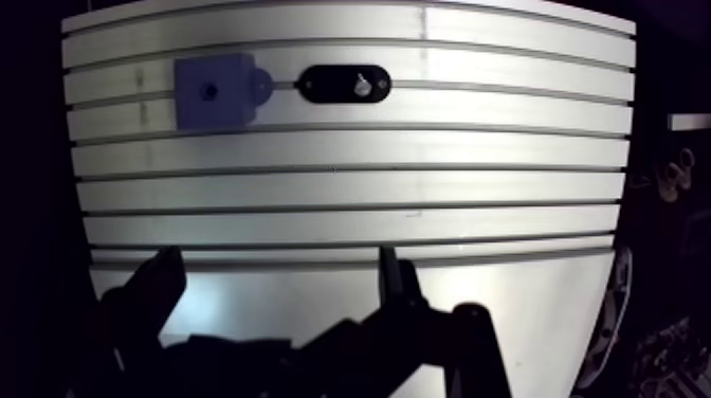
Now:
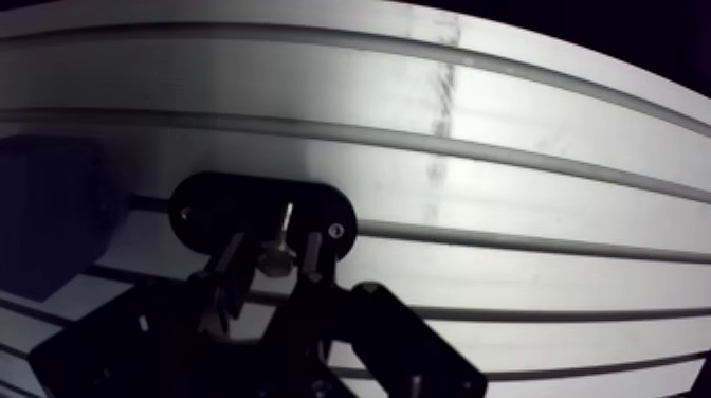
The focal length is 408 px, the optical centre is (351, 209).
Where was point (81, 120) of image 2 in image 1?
[238, 48]
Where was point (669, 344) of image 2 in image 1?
[588, 155]
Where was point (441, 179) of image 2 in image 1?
[426, 58]
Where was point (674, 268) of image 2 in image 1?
[573, 103]
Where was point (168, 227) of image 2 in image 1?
[297, 95]
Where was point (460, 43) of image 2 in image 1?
out of view
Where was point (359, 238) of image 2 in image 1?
[391, 89]
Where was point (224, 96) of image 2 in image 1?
[321, 30]
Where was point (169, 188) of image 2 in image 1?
[296, 76]
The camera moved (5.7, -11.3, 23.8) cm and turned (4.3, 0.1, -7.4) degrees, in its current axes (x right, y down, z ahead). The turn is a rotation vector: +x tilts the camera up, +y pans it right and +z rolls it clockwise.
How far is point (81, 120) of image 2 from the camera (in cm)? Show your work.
Same point in image 1: (238, 48)
Lens distortion: too large to triangulate
Depth ≈ 20.4 cm
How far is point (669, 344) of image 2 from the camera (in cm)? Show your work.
Same point in image 1: (588, 155)
Lens distortion: too large to triangulate
Depth ≈ 25.9 cm
